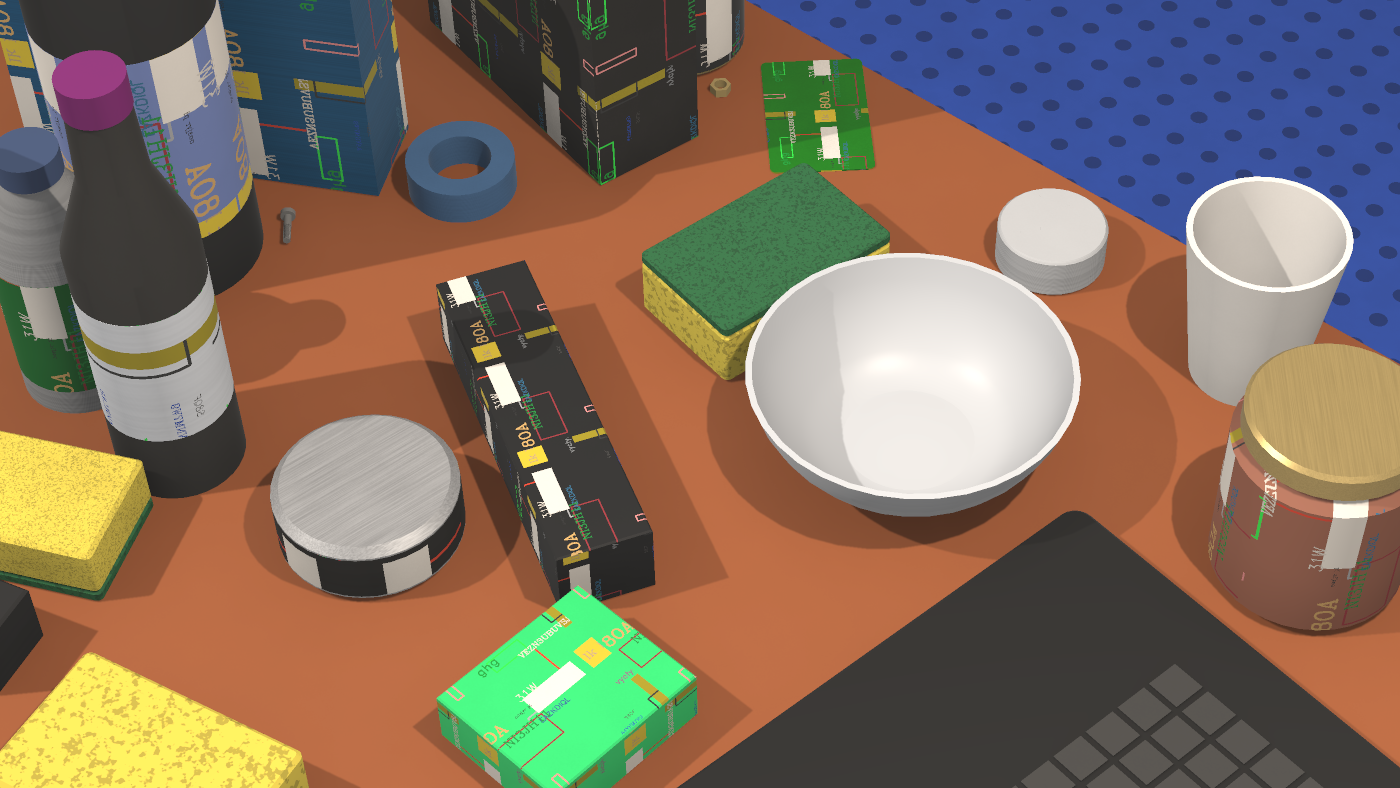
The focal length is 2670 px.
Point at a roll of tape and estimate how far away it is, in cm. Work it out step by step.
Pixel: (466, 192)
Opposite edges: (407, 178), (515, 164)
Apparent size = √((515 - 407)² + (178 - 164)²) = 109 px
Actual size ≈ 5.5 cm
Distance = focal length · actual size / apparent size = 2670 · 5.5 / 109 = 134.7 cm
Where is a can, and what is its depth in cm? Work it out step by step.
Pixel: (368, 505)
Opposite edges: (275, 524), (461, 487)
Apparent size = √((461 - 275)² + (524 - 487)²) = 190 px
Actual size ≈ 8.3 cm
Distance = focal length · actual size / apparent size = 2670 · 8.3 / 190 = 116.6 cm
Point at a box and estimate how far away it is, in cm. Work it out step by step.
Pixel: (545, 435)
Opposite edges: (494, 456), (596, 412)
Apparent size = √((596 - 494)² + (456 - 412)²) = 111 px
Actual size ≈ 5.1 cm
Distance = focal length · actual size / apparent size = 2670 · 5.1 / 111 = 122.7 cm
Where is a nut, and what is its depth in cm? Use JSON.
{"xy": [722, 90], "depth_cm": 140.7}
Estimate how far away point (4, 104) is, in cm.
141.8
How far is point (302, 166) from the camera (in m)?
1.360
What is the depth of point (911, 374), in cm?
126.8
